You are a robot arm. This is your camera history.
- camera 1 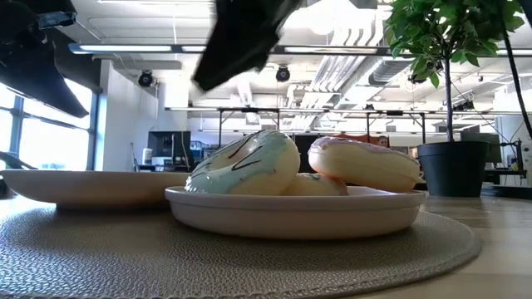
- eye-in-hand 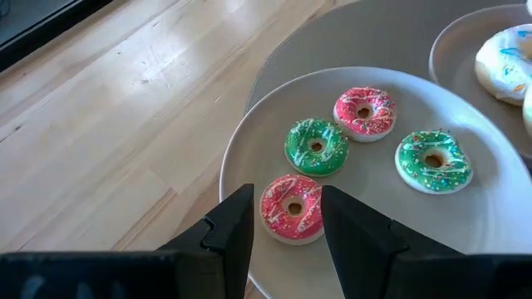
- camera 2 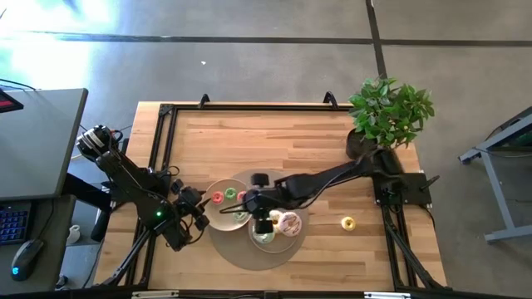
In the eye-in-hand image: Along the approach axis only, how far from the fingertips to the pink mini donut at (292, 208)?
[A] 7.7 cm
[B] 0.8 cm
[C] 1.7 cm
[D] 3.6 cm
[A] 7.7 cm
